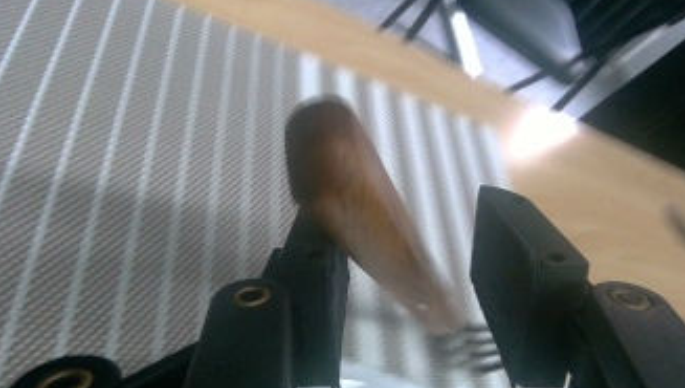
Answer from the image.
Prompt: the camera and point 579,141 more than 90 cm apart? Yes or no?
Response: no

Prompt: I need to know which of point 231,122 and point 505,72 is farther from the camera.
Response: point 505,72

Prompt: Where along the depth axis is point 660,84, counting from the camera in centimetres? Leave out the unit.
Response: 131.0

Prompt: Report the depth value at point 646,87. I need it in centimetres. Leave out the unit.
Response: 133.1

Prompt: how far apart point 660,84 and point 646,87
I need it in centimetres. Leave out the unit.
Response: 3.8

